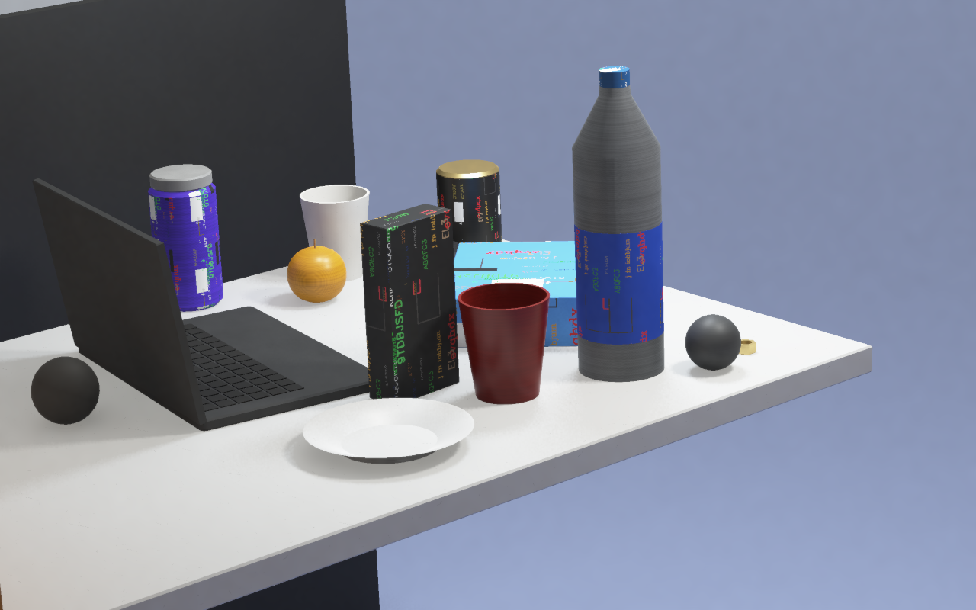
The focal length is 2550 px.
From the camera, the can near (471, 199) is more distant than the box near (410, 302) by 44 cm.
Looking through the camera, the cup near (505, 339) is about 248 cm away.
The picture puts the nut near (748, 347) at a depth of 262 cm.
